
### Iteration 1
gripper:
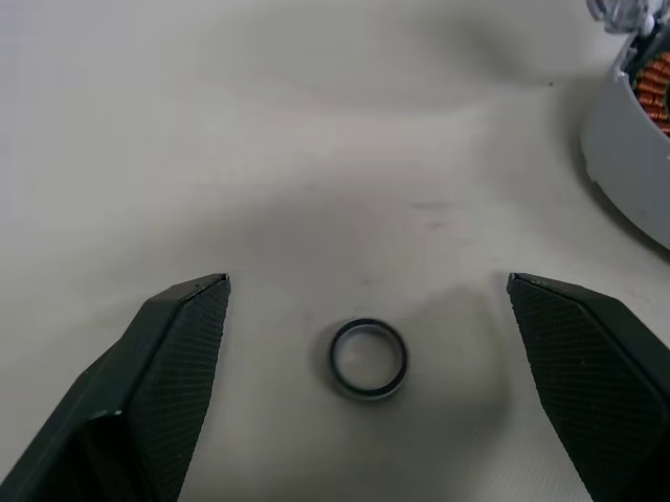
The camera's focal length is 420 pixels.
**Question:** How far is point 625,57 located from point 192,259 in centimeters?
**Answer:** about 14.4 centimeters

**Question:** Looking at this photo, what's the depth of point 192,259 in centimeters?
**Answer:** about 11.8 centimeters

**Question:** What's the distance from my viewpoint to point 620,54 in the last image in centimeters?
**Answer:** about 12.6 centimeters

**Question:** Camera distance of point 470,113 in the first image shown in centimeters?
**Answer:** about 14.9 centimeters


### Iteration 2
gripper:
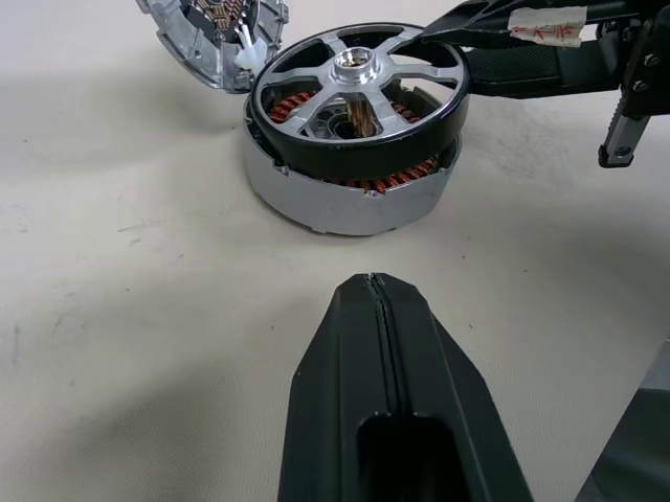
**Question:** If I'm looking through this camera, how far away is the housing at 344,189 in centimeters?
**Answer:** about 14.9 centimeters

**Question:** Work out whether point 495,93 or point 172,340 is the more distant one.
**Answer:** point 495,93

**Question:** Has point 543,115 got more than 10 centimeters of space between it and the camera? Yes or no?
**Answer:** yes

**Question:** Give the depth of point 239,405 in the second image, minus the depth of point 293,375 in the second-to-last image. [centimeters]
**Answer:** 2.1 centimeters

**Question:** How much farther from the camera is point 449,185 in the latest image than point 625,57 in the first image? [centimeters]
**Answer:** 6.9 centimeters


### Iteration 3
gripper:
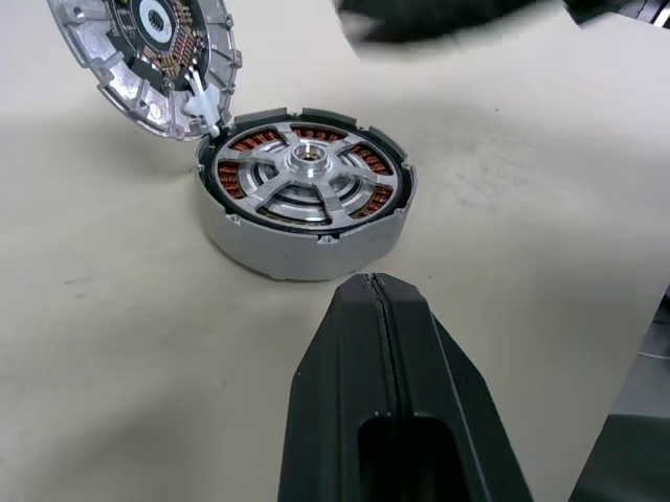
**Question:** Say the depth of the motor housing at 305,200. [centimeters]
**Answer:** about 16.7 centimeters

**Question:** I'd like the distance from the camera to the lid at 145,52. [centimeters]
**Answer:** about 15.7 centimeters

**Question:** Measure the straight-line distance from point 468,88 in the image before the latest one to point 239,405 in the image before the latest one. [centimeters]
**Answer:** about 13.8 centimeters

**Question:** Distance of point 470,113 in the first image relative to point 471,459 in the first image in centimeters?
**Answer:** about 11.5 centimeters

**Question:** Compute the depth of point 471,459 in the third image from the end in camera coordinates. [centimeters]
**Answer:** about 8.8 centimeters

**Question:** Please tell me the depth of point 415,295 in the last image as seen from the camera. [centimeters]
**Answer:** about 8.1 centimeters

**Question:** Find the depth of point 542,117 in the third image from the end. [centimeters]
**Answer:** about 14.8 centimeters

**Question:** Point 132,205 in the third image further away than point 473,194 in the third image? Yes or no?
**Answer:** no

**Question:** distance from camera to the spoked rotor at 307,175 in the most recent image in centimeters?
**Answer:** about 17.1 centimeters

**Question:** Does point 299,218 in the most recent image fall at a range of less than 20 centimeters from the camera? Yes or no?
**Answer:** yes

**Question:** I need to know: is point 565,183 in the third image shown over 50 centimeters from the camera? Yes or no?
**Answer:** no

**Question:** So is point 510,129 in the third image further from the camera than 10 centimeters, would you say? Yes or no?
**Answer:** yes

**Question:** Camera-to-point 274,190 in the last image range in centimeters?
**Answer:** about 16.5 centimeters

